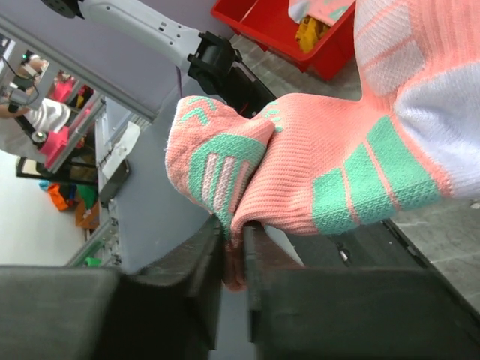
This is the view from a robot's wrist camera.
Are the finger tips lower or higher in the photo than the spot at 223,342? Higher.
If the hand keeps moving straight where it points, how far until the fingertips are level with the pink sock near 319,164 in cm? Roughly 1.6 cm.
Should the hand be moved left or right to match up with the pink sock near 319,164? Right!
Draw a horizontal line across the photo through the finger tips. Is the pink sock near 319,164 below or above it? Above.
